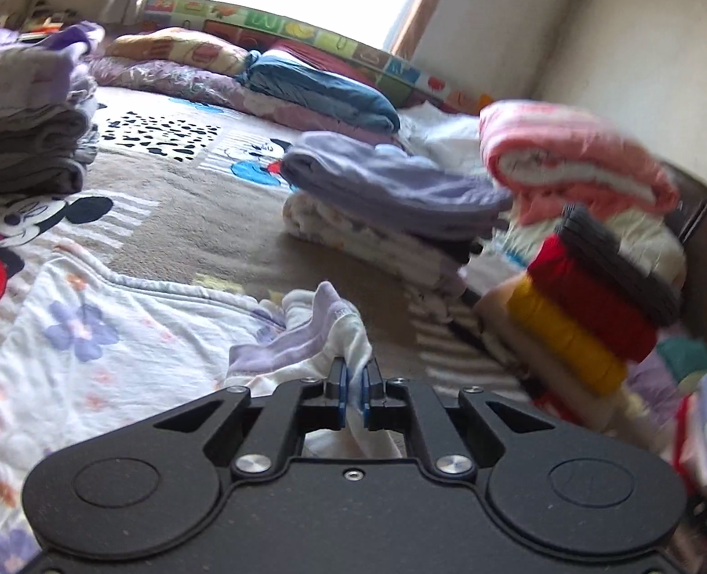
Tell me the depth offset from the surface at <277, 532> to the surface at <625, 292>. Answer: 244 millimeters
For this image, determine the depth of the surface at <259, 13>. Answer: 1070 millimeters
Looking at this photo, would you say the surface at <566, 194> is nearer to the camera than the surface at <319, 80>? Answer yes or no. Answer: yes
